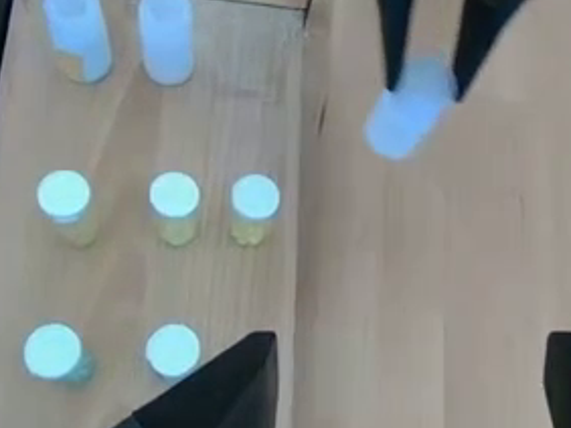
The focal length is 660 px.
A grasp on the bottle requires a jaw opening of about 0.030 m.
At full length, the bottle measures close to 0.060 m.
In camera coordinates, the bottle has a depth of 0.339 m.
